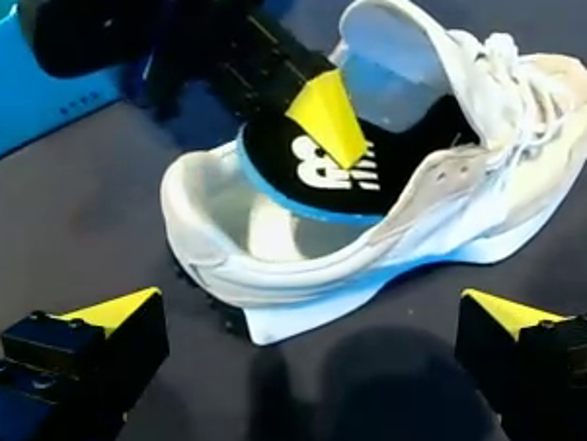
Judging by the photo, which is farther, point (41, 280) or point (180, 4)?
point (41, 280)

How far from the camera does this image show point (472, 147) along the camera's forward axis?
0.519 ft

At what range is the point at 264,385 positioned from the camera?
0.237m

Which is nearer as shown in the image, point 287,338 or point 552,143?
point 552,143

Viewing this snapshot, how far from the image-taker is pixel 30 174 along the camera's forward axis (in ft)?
1.196

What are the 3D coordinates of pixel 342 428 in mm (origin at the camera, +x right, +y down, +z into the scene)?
(26, 122, 216)

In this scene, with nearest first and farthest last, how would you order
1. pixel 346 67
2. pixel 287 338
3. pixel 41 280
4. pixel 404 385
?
pixel 346 67 → pixel 404 385 → pixel 287 338 → pixel 41 280

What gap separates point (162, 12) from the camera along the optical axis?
0.532 ft

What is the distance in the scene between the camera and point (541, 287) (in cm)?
22.1

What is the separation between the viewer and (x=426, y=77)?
7.30 inches

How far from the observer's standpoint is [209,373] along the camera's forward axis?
247 millimetres

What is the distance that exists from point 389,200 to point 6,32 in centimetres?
34.3

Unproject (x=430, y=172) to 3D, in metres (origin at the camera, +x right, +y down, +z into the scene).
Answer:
(0.053, -0.018, 0.154)

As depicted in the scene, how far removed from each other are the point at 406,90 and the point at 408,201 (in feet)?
0.223

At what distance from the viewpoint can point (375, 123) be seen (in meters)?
0.200

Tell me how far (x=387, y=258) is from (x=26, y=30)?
18.2 centimetres

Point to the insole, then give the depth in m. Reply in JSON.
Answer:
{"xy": [314, 174], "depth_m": 0.168}

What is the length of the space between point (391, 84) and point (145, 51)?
124mm
